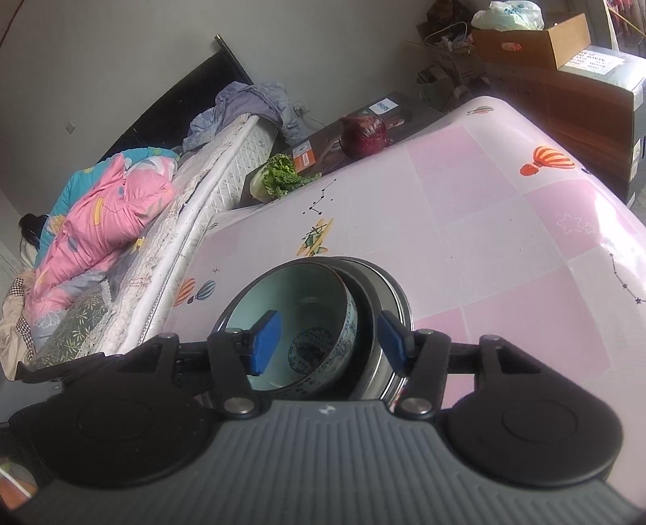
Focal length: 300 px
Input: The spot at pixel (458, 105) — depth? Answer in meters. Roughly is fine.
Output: About 1.26 meters.
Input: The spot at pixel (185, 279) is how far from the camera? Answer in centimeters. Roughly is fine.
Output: About 53 centimeters.
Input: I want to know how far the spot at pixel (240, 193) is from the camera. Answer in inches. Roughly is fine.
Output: About 42 inches.
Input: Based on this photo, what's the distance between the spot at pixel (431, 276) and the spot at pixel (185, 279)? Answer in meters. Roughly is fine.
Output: About 0.45 meters.
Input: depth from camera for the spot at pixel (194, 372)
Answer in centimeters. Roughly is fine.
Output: About 9 centimeters.
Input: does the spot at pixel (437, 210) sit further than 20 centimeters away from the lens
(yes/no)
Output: Yes.
